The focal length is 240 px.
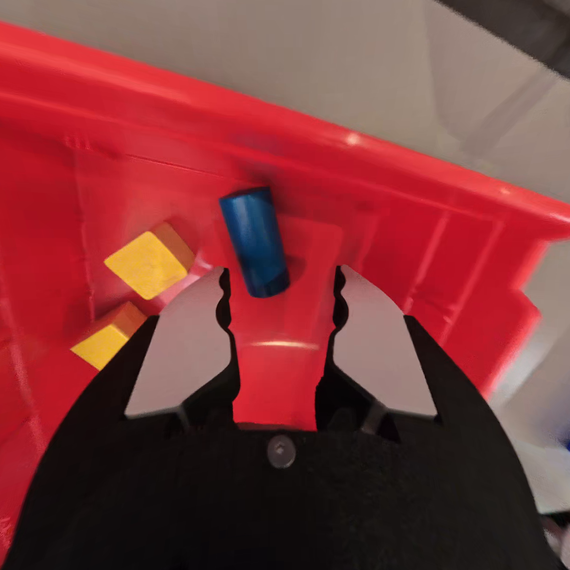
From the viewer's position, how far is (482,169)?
17.4 centimetres

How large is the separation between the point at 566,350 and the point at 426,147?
0.314 meters

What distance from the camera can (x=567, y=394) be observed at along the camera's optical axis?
321mm

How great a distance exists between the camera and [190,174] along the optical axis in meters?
0.138

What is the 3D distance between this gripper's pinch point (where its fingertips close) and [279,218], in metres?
0.037

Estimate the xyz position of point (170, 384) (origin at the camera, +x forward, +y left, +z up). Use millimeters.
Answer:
(66, 32, -28)

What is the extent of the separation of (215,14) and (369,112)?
3.70 inches

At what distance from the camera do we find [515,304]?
3.72 inches

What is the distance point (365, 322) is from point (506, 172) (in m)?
0.190

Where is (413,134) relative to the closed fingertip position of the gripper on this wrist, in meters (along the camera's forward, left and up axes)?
(0.012, -0.085, 0.088)

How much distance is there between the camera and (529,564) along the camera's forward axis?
3.9 cm

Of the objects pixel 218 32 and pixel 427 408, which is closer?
pixel 427 408

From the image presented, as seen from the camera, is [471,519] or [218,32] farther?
[218,32]

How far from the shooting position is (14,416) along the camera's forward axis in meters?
0.114

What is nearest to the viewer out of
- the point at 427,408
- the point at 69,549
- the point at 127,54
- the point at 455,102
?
the point at 69,549

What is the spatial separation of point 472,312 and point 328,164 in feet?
0.318

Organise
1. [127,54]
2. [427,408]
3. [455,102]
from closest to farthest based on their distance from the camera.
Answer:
[427,408] < [127,54] < [455,102]

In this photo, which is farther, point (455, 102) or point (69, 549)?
point (455, 102)

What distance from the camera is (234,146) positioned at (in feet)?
0.231

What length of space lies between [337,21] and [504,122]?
130 millimetres

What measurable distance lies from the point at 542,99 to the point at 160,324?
271mm

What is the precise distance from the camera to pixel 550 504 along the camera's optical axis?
0.480 m

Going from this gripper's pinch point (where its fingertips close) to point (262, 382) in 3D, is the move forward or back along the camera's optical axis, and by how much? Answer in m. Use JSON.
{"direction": "forward", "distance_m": 0.068}

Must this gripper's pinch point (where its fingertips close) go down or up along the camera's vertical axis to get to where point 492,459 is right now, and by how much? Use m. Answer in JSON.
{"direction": "down", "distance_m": 0.047}

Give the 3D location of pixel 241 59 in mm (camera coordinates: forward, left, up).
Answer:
(125, 23, 118)

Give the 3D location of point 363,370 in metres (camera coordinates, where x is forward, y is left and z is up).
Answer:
(0.070, -0.023, -0.025)

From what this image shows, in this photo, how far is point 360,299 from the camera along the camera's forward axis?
0.098m
